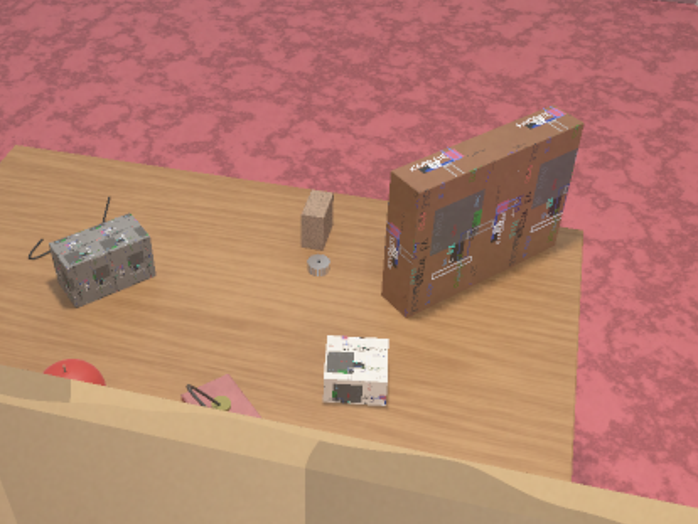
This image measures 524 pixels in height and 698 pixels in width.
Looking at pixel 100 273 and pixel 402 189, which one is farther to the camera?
pixel 100 273

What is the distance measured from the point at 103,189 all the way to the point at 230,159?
1273 mm

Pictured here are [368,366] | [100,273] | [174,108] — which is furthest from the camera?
[174,108]

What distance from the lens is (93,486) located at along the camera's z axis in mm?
403

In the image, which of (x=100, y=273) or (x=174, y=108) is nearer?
(x=100, y=273)

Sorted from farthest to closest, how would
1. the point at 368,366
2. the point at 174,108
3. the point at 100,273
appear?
the point at 174,108 → the point at 100,273 → the point at 368,366

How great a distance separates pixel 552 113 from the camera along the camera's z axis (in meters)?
1.232

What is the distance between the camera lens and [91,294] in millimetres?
1222

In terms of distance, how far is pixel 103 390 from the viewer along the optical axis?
38.4cm

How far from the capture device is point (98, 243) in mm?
1212

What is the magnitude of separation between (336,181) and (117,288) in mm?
1429

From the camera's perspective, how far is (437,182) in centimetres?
110.5

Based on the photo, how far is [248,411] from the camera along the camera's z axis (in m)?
1.056

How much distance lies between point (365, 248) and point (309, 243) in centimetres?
8.3

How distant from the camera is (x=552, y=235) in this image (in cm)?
133.2

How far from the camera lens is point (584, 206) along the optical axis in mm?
2558

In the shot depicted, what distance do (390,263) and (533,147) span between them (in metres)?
0.237

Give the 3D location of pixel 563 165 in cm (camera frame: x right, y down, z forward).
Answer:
(29.1, -13.0, 124.6)

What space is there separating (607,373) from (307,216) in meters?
1.068

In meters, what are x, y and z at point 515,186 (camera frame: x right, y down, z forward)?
(0.218, -0.100, 1.203)

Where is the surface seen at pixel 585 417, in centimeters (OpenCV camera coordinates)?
(51.3, 33.7, 198.2)

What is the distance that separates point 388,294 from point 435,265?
0.278 ft
